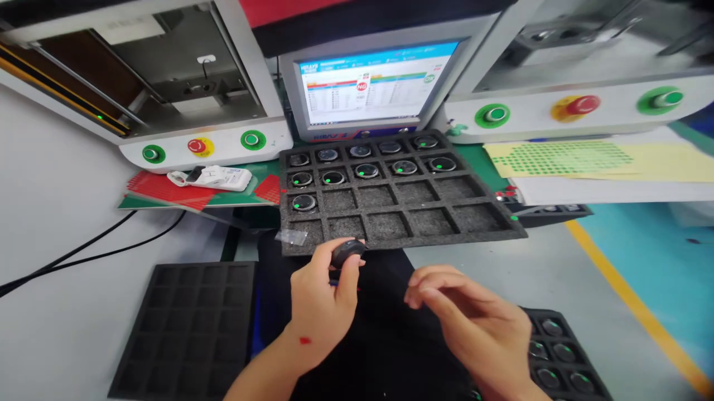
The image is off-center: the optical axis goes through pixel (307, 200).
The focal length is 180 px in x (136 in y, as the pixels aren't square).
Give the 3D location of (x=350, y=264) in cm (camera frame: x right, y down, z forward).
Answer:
(4.2, 8.3, 17.4)

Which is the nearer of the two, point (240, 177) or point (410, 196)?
point (410, 196)

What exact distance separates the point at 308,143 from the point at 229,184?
0.225 metres

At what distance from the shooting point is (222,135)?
40.7 cm

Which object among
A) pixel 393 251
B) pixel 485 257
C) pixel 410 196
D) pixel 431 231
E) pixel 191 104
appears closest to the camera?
pixel 431 231

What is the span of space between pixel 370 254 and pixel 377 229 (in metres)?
0.078

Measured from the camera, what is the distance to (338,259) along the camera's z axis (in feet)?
0.574

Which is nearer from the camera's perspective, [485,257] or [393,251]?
[393,251]

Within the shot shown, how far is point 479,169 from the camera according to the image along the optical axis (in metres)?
0.354

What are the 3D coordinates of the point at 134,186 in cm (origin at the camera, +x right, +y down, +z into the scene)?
(-45.6, -5.3, 47.2)

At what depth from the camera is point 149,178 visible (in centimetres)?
47.0

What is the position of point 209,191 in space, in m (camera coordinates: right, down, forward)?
(-0.231, -0.031, 0.421)

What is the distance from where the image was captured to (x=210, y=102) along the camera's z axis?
41.3 cm

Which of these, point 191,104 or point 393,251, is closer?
point 393,251

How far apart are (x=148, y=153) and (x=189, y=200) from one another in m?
0.176

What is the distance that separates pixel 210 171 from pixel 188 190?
0.103 metres

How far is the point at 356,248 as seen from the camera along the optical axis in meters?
0.184

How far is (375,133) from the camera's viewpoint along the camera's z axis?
1.309ft

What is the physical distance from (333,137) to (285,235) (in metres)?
0.310

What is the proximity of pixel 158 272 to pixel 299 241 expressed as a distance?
0.529 metres

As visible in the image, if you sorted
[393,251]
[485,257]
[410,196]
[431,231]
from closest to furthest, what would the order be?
[431,231] → [410,196] → [393,251] → [485,257]

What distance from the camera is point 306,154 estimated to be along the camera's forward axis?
0.403 meters

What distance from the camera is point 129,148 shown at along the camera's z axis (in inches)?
16.72
